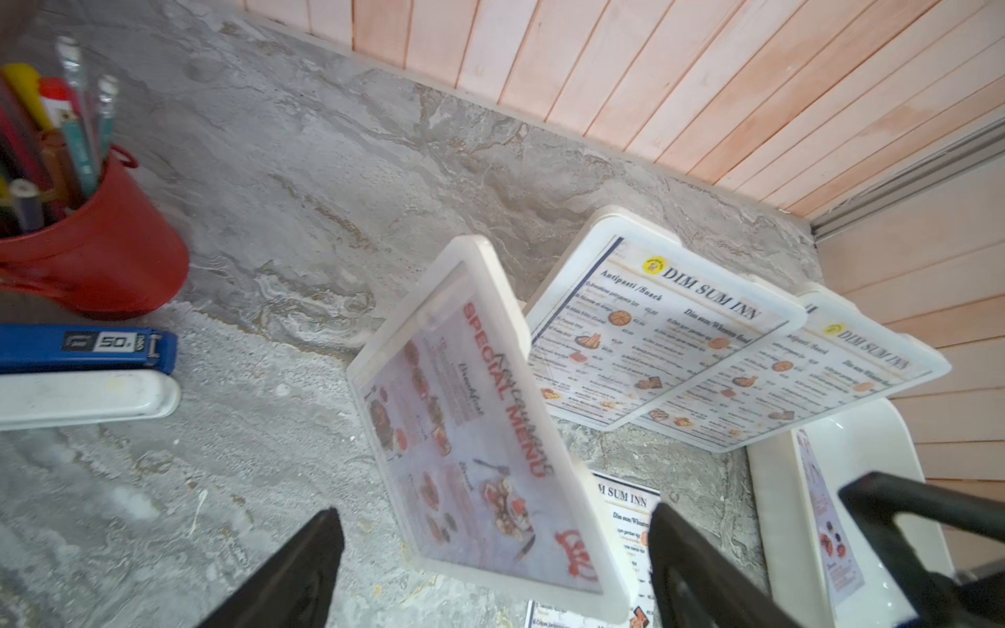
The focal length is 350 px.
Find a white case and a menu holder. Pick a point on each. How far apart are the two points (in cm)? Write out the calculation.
White case: pixel (127, 391), depth ≈ 23.7 cm
Menu holder: pixel (500, 508), depth ≈ 18.3 cm
Offset across the image ≈ 25.6 cm
Depth offset = 23.7 - 18.3 = 5.4 cm
Total distance = sqrt(offset across the image^2 + depth offset^2) = sqrt(25.6^2 + 5.4^2) = 26.2 cm
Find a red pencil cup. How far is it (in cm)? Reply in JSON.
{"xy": [106, 262], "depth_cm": 22.6}
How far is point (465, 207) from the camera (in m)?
0.42
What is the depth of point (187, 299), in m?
0.30
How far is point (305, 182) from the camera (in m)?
0.36
